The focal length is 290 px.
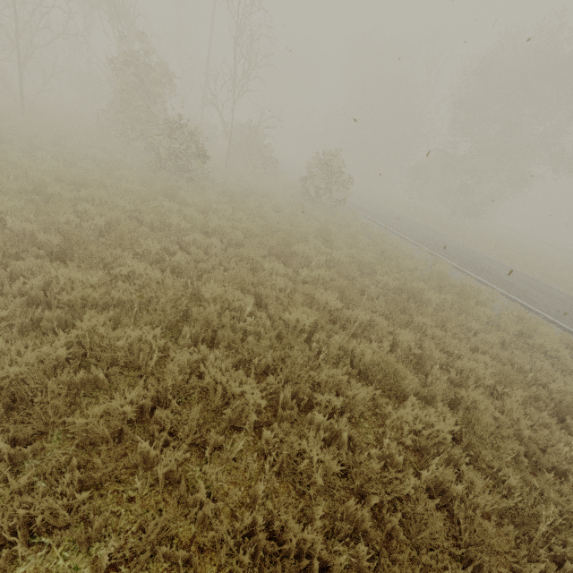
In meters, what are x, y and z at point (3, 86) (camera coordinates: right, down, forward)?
(-19.15, -13.52, 19.36)

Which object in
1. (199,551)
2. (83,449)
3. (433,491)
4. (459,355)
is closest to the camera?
(199,551)

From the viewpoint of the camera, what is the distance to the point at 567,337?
9.02 meters

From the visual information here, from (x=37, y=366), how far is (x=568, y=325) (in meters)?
15.0

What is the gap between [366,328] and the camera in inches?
252

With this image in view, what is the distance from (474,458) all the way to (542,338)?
5.44 m

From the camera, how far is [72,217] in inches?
262

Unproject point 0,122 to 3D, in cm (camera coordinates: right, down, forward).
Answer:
(-1152, -662, 1154)

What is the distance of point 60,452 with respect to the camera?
9.16 feet

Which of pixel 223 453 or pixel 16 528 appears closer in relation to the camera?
pixel 16 528

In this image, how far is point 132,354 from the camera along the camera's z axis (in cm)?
416

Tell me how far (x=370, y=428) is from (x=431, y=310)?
160 inches

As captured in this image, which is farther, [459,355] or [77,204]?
[77,204]

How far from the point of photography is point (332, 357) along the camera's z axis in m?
5.18

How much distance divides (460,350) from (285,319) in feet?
14.3

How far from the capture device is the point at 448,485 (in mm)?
3520

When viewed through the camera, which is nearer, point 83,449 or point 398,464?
point 83,449

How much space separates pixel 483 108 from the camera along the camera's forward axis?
2411 centimetres

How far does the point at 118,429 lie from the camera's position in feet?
10.4

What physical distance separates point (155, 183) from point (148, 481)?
1123cm

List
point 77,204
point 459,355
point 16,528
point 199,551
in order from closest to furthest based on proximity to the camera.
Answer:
point 16,528, point 199,551, point 459,355, point 77,204
